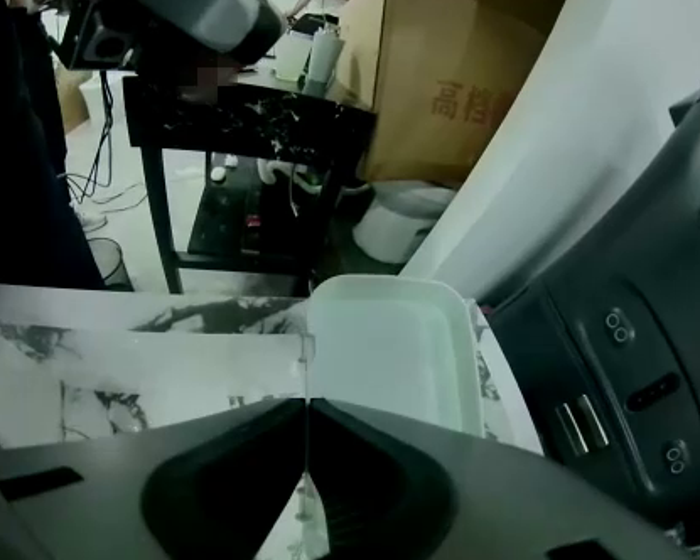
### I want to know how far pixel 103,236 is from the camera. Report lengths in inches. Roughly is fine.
The camera is 37 in from pixel 103,236.

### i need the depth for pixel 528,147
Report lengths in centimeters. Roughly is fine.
Maybe 40 cm.

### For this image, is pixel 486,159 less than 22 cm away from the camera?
no

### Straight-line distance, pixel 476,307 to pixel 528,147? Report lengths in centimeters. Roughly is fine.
About 37 cm apart.

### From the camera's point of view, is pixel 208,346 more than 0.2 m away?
no

